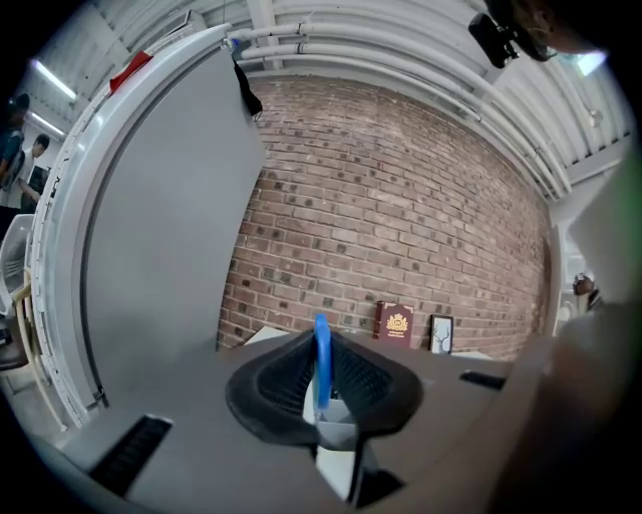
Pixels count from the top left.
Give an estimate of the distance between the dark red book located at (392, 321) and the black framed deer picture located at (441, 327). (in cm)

Roughly 31.8cm.

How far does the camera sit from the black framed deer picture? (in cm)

Roughly 59.2cm.

